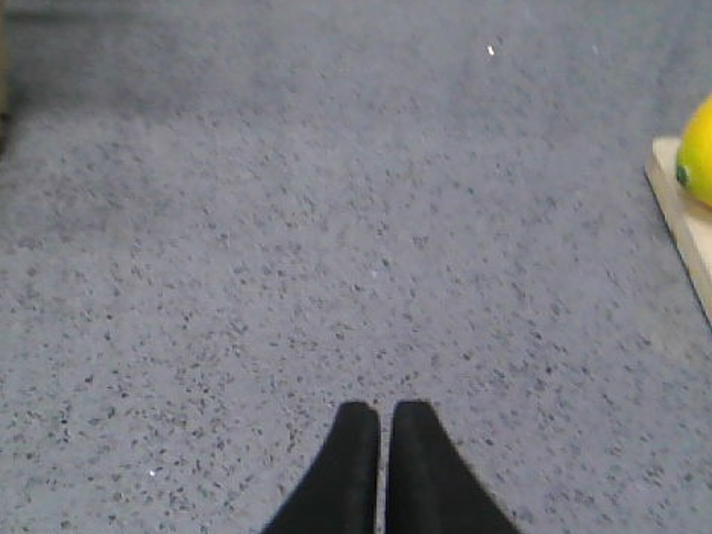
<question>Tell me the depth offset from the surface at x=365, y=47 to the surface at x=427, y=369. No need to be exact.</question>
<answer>approximately -8 inches</answer>
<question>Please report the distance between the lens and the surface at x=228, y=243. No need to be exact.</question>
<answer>approximately 14 inches</answer>
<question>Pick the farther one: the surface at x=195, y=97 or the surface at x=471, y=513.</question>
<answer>the surface at x=195, y=97</answer>
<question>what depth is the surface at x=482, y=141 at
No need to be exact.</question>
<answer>approximately 17 inches</answer>
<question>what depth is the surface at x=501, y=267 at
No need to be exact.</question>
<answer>approximately 14 inches</answer>
